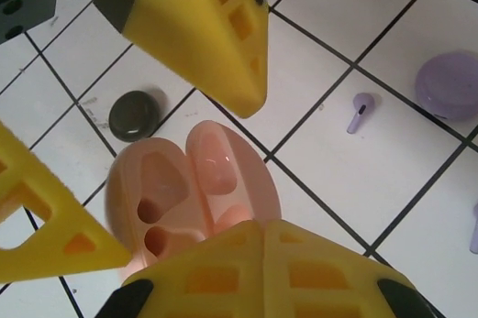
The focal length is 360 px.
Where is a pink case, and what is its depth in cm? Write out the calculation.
Location: (171, 200)
Endpoints: (107, 218), (261, 160)
Span in the image = √((261 − 107)² + (218 − 160)²) = 165 px
True span ≈ 4.4 cm
Depth = focal length × true span ÷ span in the image = 360 × 4.4 ÷ 165 = 9.6 cm
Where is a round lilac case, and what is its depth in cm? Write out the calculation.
Location: (454, 86)
Endpoints: (454, 52), (454, 119)
Span in the image = 119 − 52 = 67 px
True span ≈ 4.8 cm
Depth = focal length × true span ÷ span in the image = 360 × 4.8 ÷ 67 = 25.8 cm
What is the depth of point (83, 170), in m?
0.342
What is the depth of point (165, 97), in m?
0.344
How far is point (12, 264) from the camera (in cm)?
6.7
